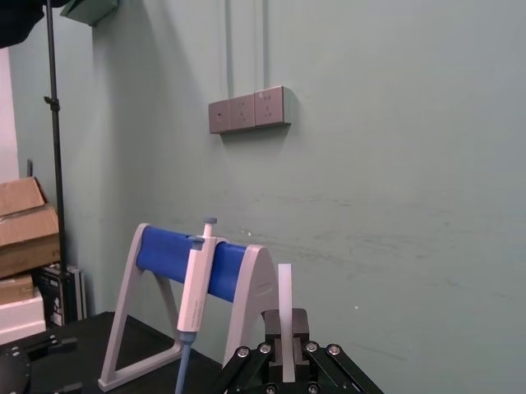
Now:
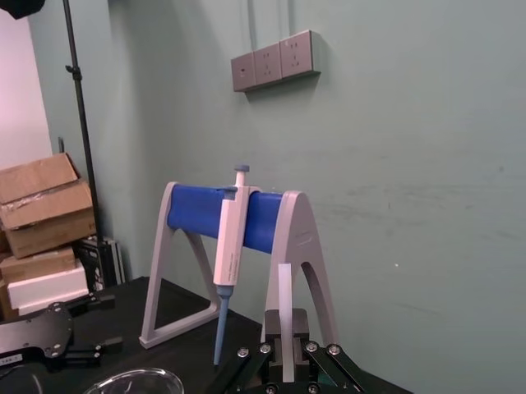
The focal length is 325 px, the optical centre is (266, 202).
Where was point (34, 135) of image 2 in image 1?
[2, 155]
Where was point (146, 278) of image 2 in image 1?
[110, 315]
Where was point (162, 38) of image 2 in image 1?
[143, 76]
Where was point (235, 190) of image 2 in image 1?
[202, 241]
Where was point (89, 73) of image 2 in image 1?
[66, 102]
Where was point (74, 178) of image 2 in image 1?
[41, 203]
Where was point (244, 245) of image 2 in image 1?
[208, 292]
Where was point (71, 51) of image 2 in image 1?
[52, 84]
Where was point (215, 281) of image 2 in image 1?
[179, 328]
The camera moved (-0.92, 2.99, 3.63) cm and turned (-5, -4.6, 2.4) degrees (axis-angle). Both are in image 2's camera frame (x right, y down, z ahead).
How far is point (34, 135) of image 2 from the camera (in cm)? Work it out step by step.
Same point in image 1: (2, 155)
Lens distortion: small
Corrected for the turn = (2, 155) rotated by (5, 4.6, -2.4) degrees = (37, 139)
Parallax in y = 139 − 135 = 4 px, too small to triangulate
Estimated depth ≈ 226.3 cm
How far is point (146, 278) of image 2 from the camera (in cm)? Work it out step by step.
Same point in image 1: (110, 315)
Lens distortion: small
Corrected for the turn = (110, 315) rotated by (5, 4.6, -2.4) degrees = (148, 286)
Parallax in y = 286 − 278 = 8 px, too small to triangulate
Estimated depth ≈ 85.1 cm
